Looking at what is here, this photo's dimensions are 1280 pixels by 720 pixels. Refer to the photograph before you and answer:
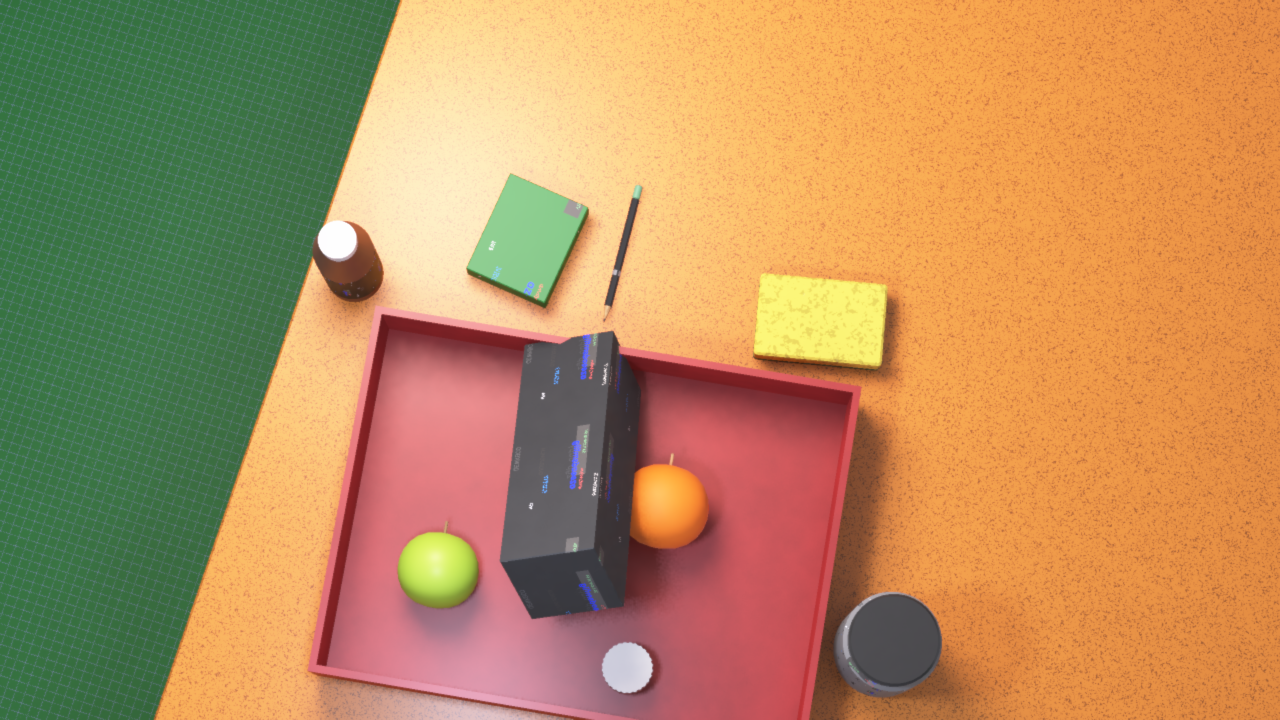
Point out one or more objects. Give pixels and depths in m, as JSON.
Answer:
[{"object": "box", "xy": [527, 240], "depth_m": 2.395}, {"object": "cap", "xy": [627, 668], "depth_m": 2.334}]

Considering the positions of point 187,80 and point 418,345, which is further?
point 187,80

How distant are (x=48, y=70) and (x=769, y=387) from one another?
48.22 inches

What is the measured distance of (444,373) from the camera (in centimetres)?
240.3

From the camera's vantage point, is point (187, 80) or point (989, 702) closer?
point (989, 702)

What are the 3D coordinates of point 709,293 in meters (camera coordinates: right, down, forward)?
(0.058, -0.056, 2.417)

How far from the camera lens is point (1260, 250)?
7.949 feet

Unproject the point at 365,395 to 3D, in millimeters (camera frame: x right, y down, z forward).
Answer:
(-222, 29, 2327)

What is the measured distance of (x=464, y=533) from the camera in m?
2.381

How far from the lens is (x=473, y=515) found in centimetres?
238.4

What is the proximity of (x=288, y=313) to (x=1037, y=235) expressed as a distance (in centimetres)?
107.2

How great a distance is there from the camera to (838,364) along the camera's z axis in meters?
2.392

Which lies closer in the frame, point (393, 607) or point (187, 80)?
point (393, 607)

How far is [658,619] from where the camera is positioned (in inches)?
93.30

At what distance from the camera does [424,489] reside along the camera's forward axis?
93.98 inches

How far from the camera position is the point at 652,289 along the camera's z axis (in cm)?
241.7

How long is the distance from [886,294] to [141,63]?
1.193 metres

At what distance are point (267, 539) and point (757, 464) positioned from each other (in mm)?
411
